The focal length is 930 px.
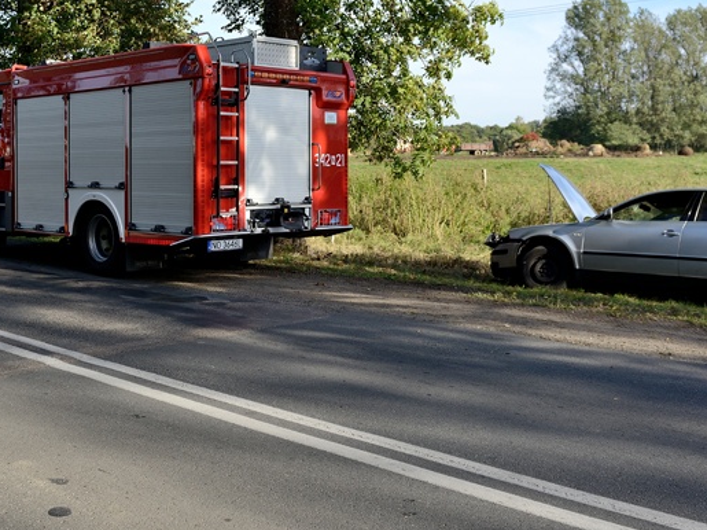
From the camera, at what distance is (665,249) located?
430 inches

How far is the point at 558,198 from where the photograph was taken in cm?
1940

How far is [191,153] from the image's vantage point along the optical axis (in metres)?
11.5

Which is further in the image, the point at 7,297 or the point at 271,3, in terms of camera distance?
the point at 271,3

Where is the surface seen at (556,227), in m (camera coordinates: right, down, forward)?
(2.55, -0.48, 11.88)

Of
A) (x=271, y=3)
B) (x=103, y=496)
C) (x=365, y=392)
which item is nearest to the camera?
(x=103, y=496)

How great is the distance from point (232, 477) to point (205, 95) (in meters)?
7.60

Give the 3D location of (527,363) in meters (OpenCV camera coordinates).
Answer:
(1.36, 0.77, 7.36)

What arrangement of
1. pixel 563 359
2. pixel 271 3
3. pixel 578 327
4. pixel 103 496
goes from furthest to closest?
1. pixel 271 3
2. pixel 578 327
3. pixel 563 359
4. pixel 103 496

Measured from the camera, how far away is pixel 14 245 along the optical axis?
17570mm

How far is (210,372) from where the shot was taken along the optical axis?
269 inches

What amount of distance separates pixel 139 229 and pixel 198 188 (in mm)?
1348

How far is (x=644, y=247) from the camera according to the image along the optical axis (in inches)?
436

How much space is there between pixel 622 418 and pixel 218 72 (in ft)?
24.0

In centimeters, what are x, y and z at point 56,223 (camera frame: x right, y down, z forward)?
(-449, -63, 1378)

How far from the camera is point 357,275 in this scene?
13.2 m

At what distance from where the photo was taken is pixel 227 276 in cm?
1286

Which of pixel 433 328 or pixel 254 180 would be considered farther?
pixel 254 180

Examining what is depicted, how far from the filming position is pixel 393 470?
476cm

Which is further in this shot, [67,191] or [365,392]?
[67,191]

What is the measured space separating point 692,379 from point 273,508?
3.96 m

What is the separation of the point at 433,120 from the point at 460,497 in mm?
14514

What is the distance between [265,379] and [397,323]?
2.74 metres
